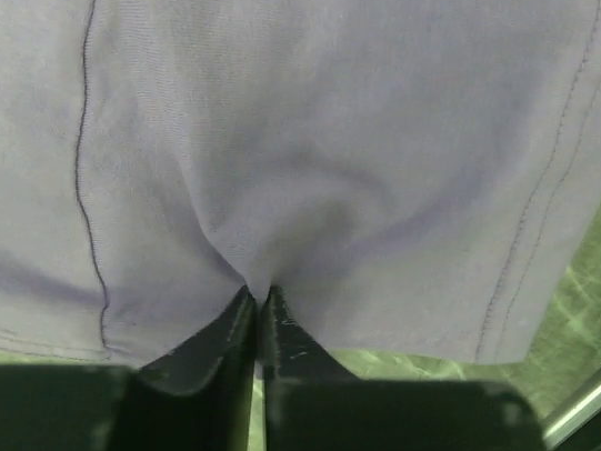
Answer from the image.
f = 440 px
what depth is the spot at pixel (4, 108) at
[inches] Maybe 4.8 inches.
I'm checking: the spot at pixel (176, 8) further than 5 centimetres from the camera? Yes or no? Yes
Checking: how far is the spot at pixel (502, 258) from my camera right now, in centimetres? About 14.5 centimetres.
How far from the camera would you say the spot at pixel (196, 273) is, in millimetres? Estimated at 146 millimetres.
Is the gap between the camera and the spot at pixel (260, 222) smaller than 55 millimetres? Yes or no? No
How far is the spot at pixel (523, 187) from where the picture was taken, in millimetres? Approximately 133 millimetres.
